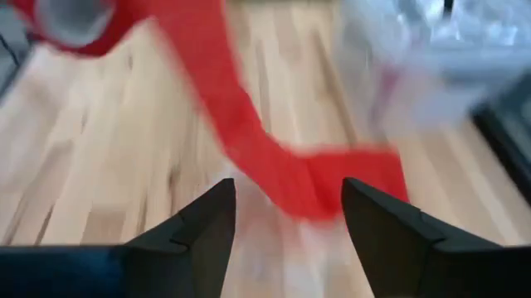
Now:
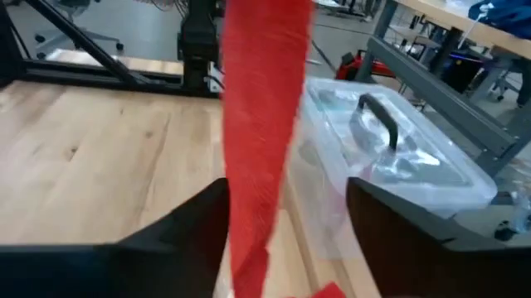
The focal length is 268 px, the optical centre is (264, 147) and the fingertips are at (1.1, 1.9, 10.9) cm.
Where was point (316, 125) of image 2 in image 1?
[356, 3]
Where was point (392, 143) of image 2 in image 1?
[448, 4]
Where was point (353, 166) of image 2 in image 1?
[402, 37]
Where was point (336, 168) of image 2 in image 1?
[382, 42]
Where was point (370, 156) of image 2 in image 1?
[422, 23]
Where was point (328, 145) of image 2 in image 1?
[370, 19]
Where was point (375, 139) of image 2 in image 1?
[428, 5]
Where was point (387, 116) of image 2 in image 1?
out of view
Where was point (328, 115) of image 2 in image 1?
out of view
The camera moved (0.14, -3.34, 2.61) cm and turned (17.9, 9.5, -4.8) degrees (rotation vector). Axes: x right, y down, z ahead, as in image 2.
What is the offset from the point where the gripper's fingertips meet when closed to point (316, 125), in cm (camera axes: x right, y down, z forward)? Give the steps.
In image 1: (356, 3)
Lens distortion: small, but there's too little parallax to triangulate reliably
Depth: about 32.8 cm
Right of the camera = (x - centre x) * depth / focal length = (316 - 264) * 32.8 / 268 = 6.4 cm
Down from the camera = (y - centre y) * depth / focal length = (125 - 147) * 32.8 / 268 = -2.7 cm
From the fingertips = (right, down, depth) - fingertips = (6.4, -2.7, 32.8) - (1.1, 1.9, 10.9) = (5.3, -4.6, 21.9) cm
Would the fingertips close on that exact spot? no
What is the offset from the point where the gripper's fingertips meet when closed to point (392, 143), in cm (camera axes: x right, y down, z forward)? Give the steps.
In image 1: (448, 4)
Lens distortion: small, but there's too little parallax to triangulate reliably
Depth: about 31.6 cm
Right of the camera: about 15.3 cm
Down from the camera: about -0.5 cm
From the fingertips = (right, down, depth) - fingertips = (15.3, -0.5, 31.6) - (1.1, 1.9, 10.9) = (14.2, -2.4, 20.7) cm
Would the fingertips close on that exact spot? no
